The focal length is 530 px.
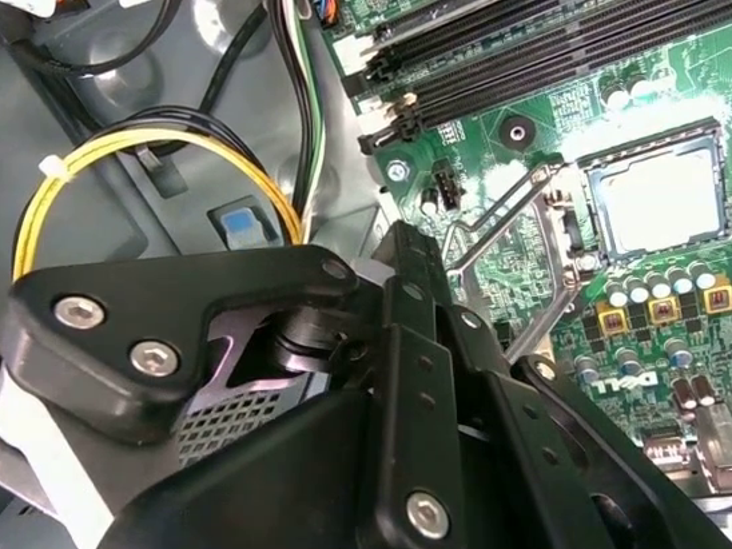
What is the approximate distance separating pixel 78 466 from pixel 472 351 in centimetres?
7.6

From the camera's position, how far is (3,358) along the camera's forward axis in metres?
0.074

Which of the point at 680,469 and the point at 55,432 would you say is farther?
the point at 680,469

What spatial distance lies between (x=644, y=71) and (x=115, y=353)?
0.168 metres

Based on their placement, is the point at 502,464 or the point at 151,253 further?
the point at 151,253

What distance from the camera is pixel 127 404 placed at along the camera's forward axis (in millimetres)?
69

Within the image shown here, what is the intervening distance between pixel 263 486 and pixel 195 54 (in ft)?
0.594

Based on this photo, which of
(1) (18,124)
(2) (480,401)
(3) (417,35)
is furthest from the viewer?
(1) (18,124)

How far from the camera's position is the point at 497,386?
98 mm

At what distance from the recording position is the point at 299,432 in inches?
2.90

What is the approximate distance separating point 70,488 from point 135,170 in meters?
0.187

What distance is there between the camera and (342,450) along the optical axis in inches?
2.91

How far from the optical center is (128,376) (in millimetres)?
70

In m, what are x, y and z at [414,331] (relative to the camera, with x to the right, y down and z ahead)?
(0.010, 0.011, 0.104)

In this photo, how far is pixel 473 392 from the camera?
0.102 meters

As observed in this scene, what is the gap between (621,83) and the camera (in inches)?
6.53

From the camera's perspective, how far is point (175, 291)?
87 mm

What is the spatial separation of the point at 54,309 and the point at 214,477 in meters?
0.034

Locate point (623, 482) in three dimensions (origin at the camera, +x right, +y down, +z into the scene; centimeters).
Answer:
(4.5, 3.7, 9.1)

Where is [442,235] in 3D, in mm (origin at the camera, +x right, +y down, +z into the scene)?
(30, -15, 208)

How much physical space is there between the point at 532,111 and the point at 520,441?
0.127 m

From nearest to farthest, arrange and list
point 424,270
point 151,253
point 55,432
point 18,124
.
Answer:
1. point 55,432
2. point 424,270
3. point 18,124
4. point 151,253

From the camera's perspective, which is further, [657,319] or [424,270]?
[657,319]
